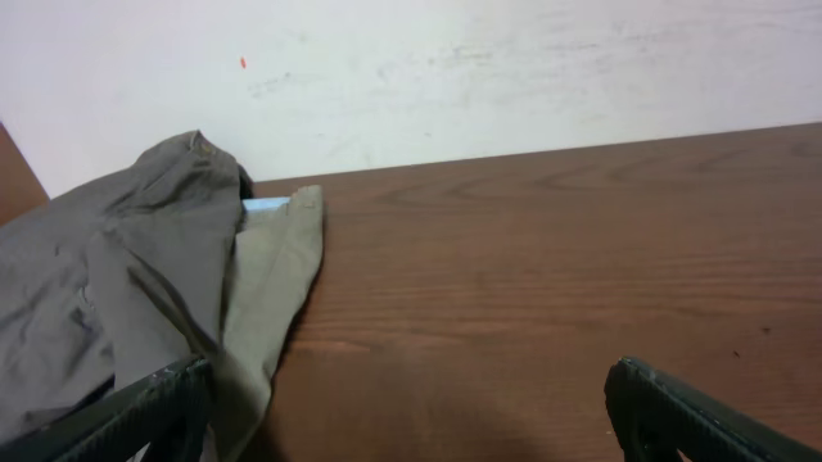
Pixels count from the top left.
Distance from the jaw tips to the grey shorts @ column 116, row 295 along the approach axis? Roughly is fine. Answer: Something like 0.12 m.
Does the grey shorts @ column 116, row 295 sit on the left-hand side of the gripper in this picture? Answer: Yes.
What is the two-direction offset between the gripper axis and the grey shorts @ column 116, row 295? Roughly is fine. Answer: Move 0.17 m left and 0.06 m down.
